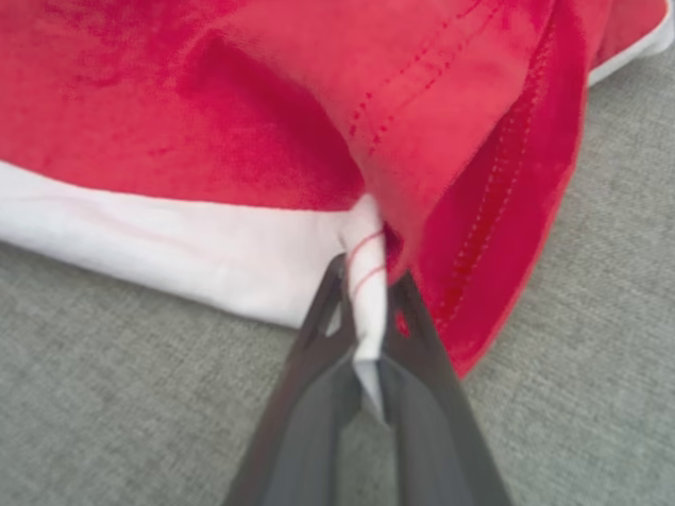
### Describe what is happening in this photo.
A dark gripper is pinching the white edge of a red and white piece of fabric. The fabric is folded and bunched, with lines of stitching visible on the red part. It lies on a plain grey textured surface.

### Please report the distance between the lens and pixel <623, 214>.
Around 121 mm.

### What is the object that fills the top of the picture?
It is a piece of red fabric with a white border.

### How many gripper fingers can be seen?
Two gripper fingers can be seen.

